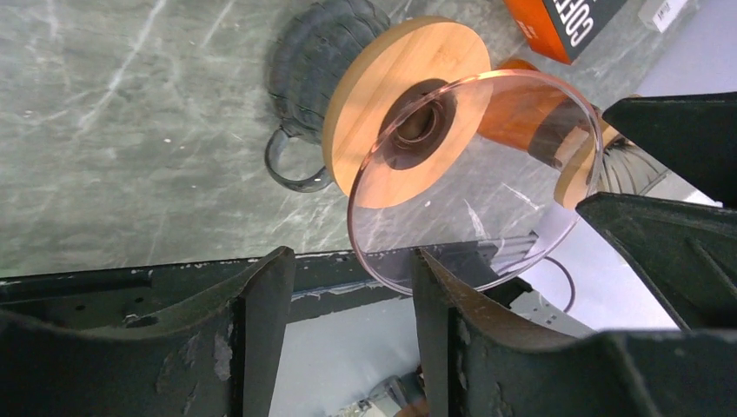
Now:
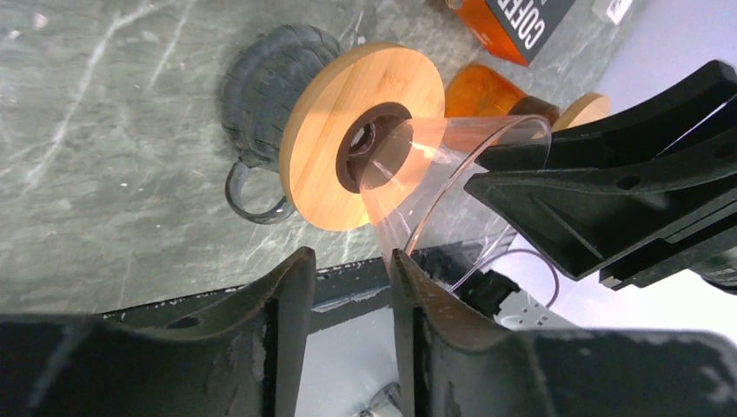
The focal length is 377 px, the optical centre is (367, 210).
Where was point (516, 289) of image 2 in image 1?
[528, 290]
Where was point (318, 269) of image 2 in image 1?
[337, 252]
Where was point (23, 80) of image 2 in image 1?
[88, 24]
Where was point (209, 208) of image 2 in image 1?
[244, 174]
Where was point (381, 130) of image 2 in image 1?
[424, 109]
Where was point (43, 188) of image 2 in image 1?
[93, 134]
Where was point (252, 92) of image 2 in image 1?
[302, 59]
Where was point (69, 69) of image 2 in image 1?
[132, 18]
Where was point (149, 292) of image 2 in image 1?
[177, 252]
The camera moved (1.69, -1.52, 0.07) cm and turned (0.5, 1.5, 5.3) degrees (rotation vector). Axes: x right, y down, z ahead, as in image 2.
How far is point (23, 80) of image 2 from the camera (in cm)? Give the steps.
Same point in image 1: (88, 24)
Lens distortion: small
Without the rotation = (88, 24) rotated by (-0.5, -1.5, -5.3) degrees = (57, 52)
Shift in x = 57 - 23 = 34 px
Pixels from centre = 57 - 367 = -310 px
Depth = (focal length * move right - pixels from centre * move ahead) / shift = (377 * 1.69 - (-310) * 0.07) / 34 = (637.13 - (-21.7)) / 34 = 658.83 / 34 = 19.4 cm
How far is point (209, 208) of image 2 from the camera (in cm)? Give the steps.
Same point in image 1: (244, 174)
Lens distortion: small
Without the rotation = (244, 174) rotated by (-0.5, -1.5, -5.3) degrees = (230, 189)
Shift in x = 230 - 209 = 21 px
Pixels from centre = 230 - 367 = -137 px
Depth = (focal length * move right - pixels from centre * move ahead) / shift = (377 * 1.69 - (-137) * 0.07) / 21 = (637.13 - (-9.59)) / 21 = 646.72 / 21 = 30.8 cm
